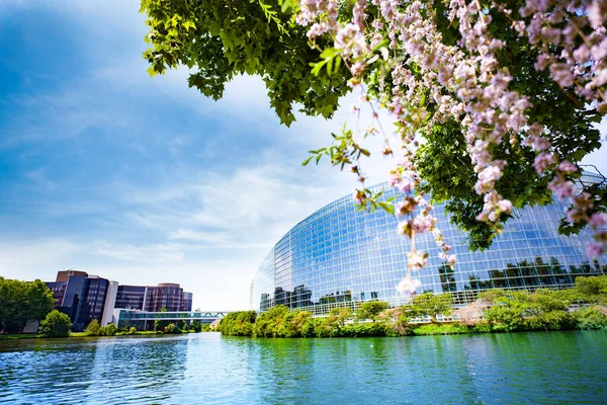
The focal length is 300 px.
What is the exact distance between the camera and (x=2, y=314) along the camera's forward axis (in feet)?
262

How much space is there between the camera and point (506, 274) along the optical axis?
66875mm

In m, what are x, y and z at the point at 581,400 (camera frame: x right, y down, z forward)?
(11.66, 8.31, 12.65)

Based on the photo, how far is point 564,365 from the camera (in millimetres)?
19531

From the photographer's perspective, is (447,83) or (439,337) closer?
(447,83)

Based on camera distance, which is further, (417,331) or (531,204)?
(417,331)

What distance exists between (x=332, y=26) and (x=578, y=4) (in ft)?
6.46

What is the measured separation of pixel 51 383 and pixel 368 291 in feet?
221

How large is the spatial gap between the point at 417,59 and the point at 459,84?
115cm

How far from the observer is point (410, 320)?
187 ft

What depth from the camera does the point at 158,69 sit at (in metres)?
6.02

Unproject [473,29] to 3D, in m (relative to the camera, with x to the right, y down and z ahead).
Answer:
(1.50, -1.52, 2.65)

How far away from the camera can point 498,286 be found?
66188 millimetres

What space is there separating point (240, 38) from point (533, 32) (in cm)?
388

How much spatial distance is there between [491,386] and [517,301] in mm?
44492

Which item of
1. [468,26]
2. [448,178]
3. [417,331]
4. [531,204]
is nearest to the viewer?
[468,26]

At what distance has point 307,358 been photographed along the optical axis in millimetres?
29062

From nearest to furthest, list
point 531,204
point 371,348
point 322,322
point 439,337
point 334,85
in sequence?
point 334,85
point 531,204
point 371,348
point 439,337
point 322,322

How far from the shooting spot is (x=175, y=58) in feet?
20.0

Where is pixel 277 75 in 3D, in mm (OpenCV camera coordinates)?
(-462, -2274, 5395)

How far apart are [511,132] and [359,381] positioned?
18252 millimetres

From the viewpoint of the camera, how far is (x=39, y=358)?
34.4 meters

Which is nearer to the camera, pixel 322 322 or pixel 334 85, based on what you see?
pixel 334 85
